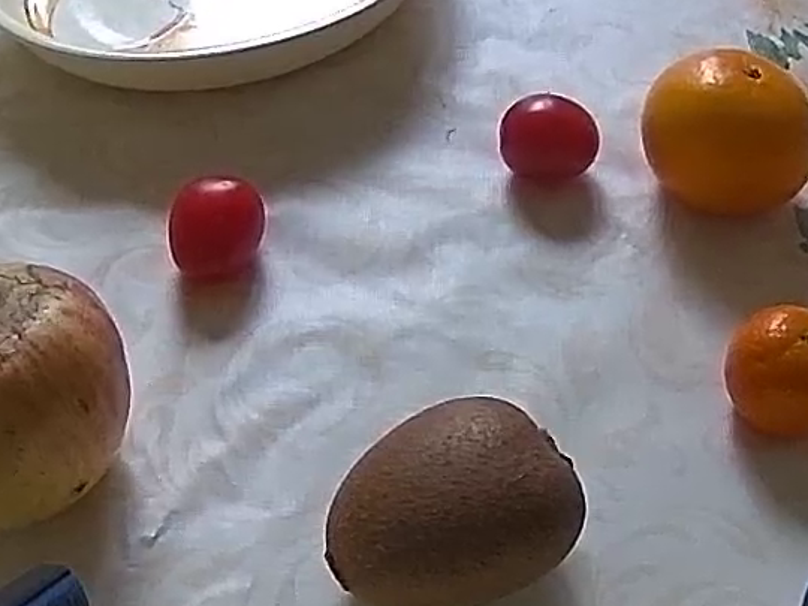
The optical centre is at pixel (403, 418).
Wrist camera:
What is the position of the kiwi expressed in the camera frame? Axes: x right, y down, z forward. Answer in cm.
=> (0.6, 4.3, 25.2)
